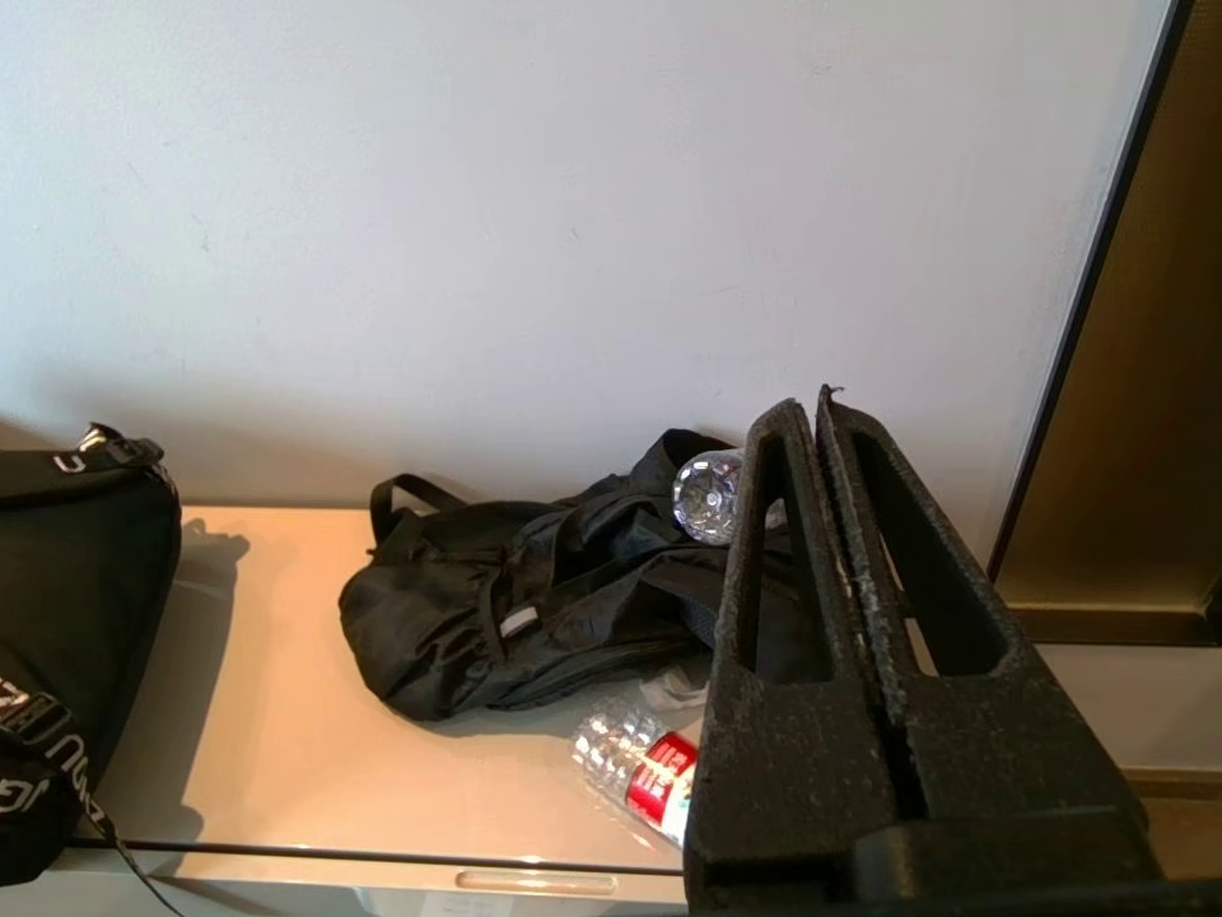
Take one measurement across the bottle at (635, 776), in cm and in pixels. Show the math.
True size ≈ 7.0 cm
Endpoints: (616, 805), (669, 730)
Apparent size = √((669 - 616)² + (805 - 730)²) = 92 px
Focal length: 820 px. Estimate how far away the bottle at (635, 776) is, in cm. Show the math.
Distance from the camera = focal length · true size / apparent size = 820 · 7.0 / 92 = 62.4 cm
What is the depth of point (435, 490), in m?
0.84
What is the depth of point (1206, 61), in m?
0.51
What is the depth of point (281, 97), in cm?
56.5
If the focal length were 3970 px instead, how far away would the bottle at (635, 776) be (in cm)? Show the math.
Distance from the camera = focal length · true size / apparent size = 3970 · 7.0 / 92 = 302.1 cm
